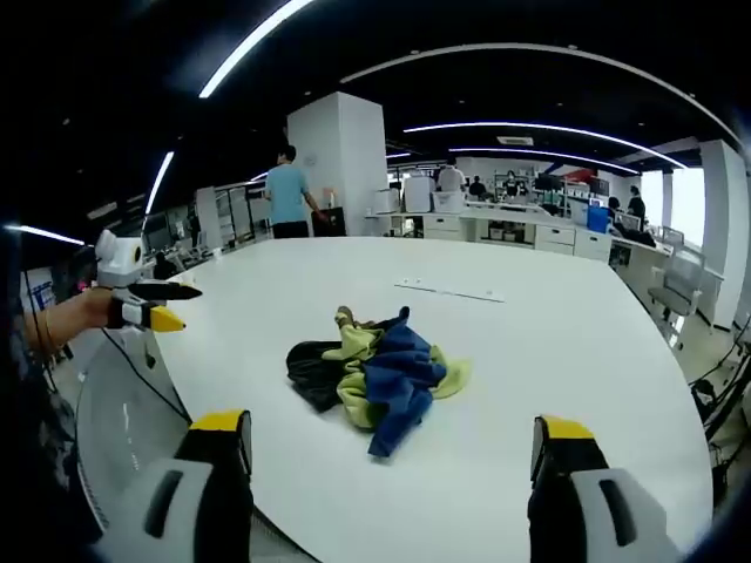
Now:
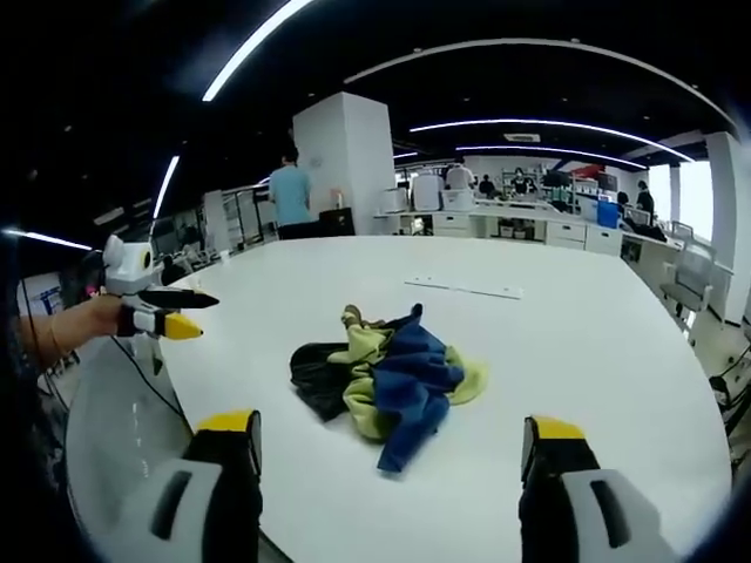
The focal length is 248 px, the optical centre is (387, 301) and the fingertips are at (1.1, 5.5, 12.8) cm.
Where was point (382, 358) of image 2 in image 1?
[372, 355]
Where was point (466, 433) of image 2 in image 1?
[449, 424]
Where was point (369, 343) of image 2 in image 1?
[360, 341]
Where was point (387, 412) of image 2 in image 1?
[377, 403]
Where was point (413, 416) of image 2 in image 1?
[399, 408]
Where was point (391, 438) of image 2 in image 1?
[380, 426]
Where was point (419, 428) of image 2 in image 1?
[405, 419]
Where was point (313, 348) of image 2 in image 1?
[309, 346]
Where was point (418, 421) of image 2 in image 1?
[404, 412]
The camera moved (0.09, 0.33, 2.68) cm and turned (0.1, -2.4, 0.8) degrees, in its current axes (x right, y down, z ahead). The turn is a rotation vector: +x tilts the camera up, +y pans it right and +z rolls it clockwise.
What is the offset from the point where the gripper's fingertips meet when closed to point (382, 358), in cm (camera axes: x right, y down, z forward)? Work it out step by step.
In image 1: (372, 355)
Lens distortion: small
Without the rotation = (372, 355) rotated by (-0.1, 2.4, -0.8) degrees = (383, 355)
Parallax in y = 355 - 358 = -3 px, too small to triangulate
Depth ≈ 28.7 cm
Right of the camera ≈ -0.6 cm
Down from the camera ≈ 6.8 cm
Offset = (right, down, depth) - fingertips = (-0.6, 6.8, 28.7) - (1.1, 5.5, 12.8) = (-1.7, 1.3, 15.9) cm
Would the fingertips close on that exact spot? no
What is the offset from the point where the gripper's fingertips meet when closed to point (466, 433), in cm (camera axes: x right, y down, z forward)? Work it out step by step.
In image 1: (449, 424)
Lens distortion: too large to triangulate
Depth ≈ 22.4 cm
Right of the camera ≈ 8.3 cm
Down from the camera ≈ 13.9 cm
Offset = (right, down, depth) - fingertips = (8.3, 13.9, 22.4) - (1.1, 5.5, 12.8) = (7.2, 8.4, 9.6) cm
Would the fingertips close on that exact spot? no
